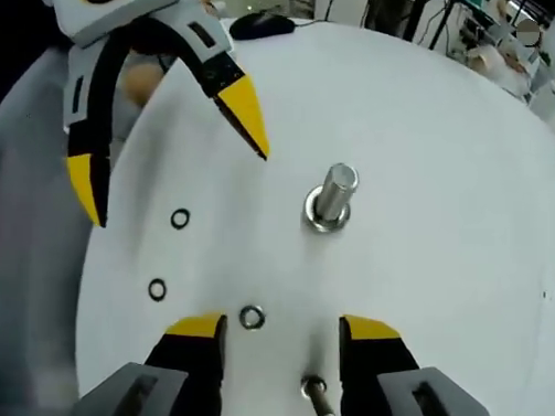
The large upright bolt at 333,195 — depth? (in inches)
5.5 in.
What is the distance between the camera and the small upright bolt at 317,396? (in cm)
11.2 cm.
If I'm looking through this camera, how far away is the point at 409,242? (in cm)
18.0 cm.
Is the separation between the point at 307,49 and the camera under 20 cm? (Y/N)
N.
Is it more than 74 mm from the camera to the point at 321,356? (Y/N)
Y.
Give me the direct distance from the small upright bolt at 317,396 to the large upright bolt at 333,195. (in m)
0.130 m.
